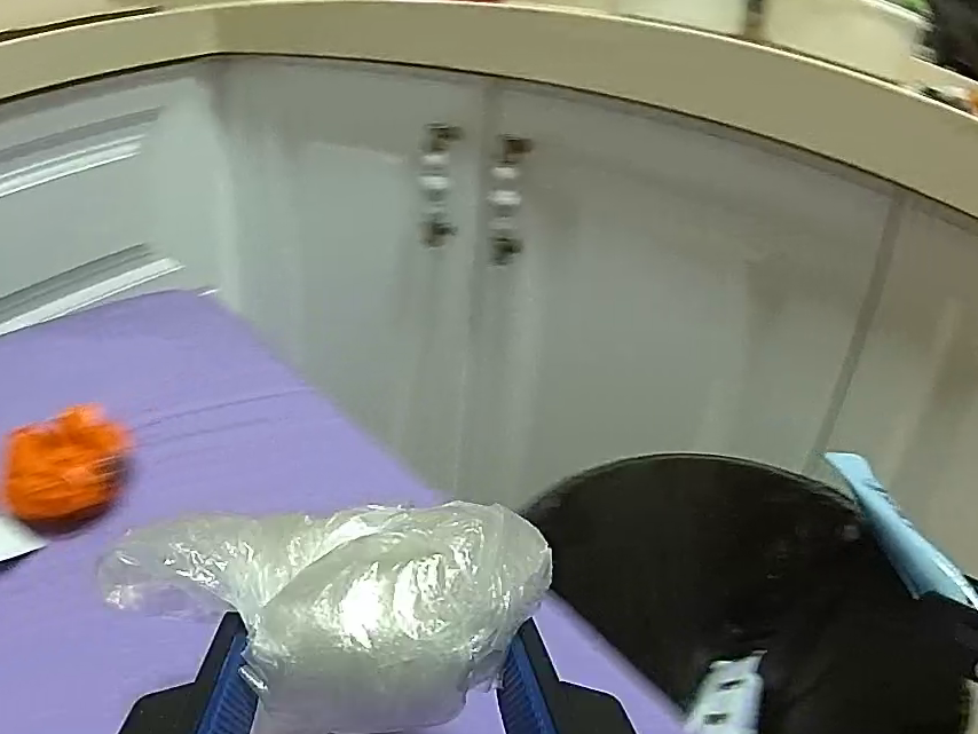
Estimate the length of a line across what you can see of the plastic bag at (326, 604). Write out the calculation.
Physical span ≈ 3.9 cm
Edges: (322, 517), (332, 732)
Apparent span = sqrt((332 - 322)^2 + (732 - 517)^2) = 215 px
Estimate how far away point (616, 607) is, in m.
0.423
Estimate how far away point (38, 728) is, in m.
0.188
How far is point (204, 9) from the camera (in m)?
0.692
